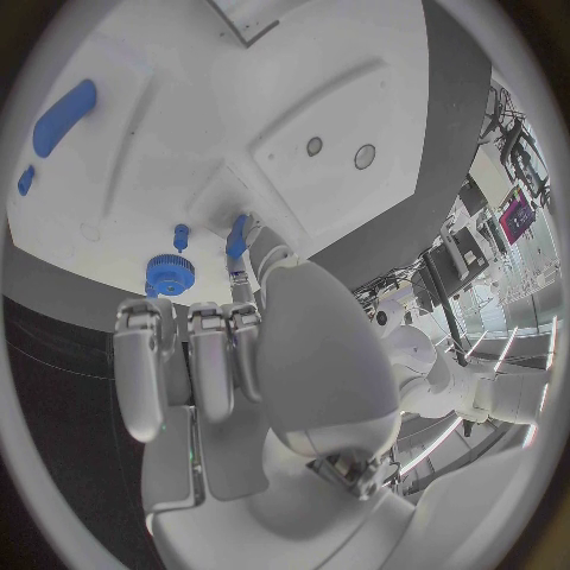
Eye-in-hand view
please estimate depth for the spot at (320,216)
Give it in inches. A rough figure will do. 7 inches.
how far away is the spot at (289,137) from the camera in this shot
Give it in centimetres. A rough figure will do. 9 centimetres.
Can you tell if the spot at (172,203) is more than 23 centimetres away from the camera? No.
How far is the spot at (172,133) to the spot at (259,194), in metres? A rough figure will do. 0.08 metres.
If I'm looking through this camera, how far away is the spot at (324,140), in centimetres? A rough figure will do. 10 centimetres.
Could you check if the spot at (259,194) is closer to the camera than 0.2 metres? Yes.
